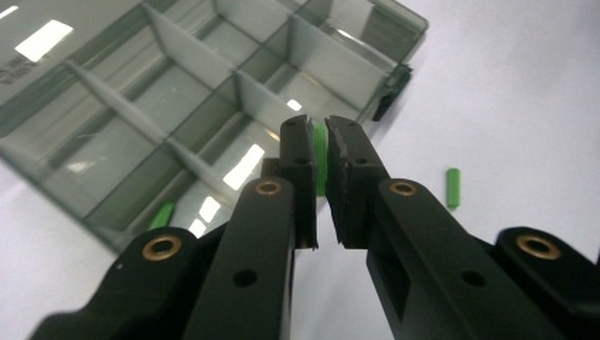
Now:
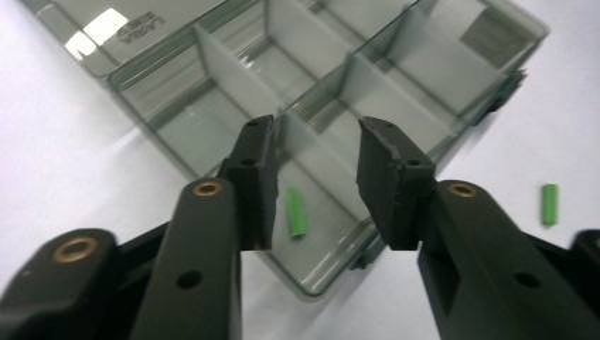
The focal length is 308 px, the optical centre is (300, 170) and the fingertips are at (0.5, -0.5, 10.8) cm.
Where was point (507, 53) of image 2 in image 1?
[401, 46]
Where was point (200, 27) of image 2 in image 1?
[75, 64]
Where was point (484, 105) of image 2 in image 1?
[377, 102]
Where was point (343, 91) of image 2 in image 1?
[242, 104]
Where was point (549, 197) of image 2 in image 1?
[452, 181]
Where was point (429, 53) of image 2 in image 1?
[323, 56]
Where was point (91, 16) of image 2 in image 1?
out of view
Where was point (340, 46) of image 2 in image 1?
[224, 65]
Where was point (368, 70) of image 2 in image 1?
[253, 85]
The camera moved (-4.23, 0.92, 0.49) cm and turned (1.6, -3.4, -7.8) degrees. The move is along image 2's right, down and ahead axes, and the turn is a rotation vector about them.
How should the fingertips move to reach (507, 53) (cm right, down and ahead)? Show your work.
Same point in image 1: (401, 46)
Lens distortion: small
Without the rotation = (401, 46) rotated by (-1.6, 3.4, 7.8) degrees = (436, 69)
Parallax in x = 436 - 507 = -71 px
Pixels from centre = 436 - 300 = 136 px
Depth = (focal length * move right - pixels from centre * move ahead) / parallax = (308 * (-4.23) - 136 * 0.49) / (-71) = (-1302.84 - 66.64) / (-71) = -1369.48 / (-71) = 19.3 cm
Right of the camera = (x - centre x) * depth / focal length = (507 - 300) * 19.3 / 308 = 13.0 cm
Down from the camera = (y - centre y) * depth / focal length = (53 - 170) * 19.3 / 308 = -7.3 cm
From the fingertips = (right, down, depth) - fingertips = (13.0, -7.3, 19.3) - (0.5, -0.5, 10.8) = (12.5, -6.8, 8.5) cm
Between the fingers? no
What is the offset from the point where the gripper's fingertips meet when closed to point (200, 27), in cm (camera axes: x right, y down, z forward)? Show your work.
Same point in image 1: (75, 64)
Lens distortion: small
Without the rotation = (75, 64) rotated by (-1.6, 3.4, 7.8) degrees = (119, 51)
Parallax in x = 119 - 200 = -81 px
Pixels from centre = 119 - 300 = -181 px
Depth = (focal length * move right - pixels from centre * move ahead) / parallax = (308 * (-4.23) - (-181) * 0.49) / (-81) = (-1302.84 - (-88.69)) / (-81) = -1214.15 / (-81) = 15.0 cm
Right of the camera = (x - centre x) * depth / focal length = (200 - 300) * 15.0 / 308 = -4.9 cm
Down from the camera = (y - centre y) * depth / focal length = (27 - 170) * 15.0 / 308 = -7.0 cm
From the fingertips = (right, down, depth) - fingertips = (-4.9, -7.0, 15.0) - (0.5, -0.5, 10.8) = (-5.4, -6.5, 4.2) cm
Between the fingers? no
